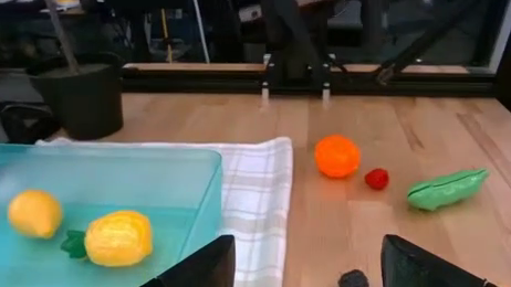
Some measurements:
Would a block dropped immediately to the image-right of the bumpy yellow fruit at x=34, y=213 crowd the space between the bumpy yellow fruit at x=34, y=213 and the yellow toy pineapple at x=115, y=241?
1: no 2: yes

2

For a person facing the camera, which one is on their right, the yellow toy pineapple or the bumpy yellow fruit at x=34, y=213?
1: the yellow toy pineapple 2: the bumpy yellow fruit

2

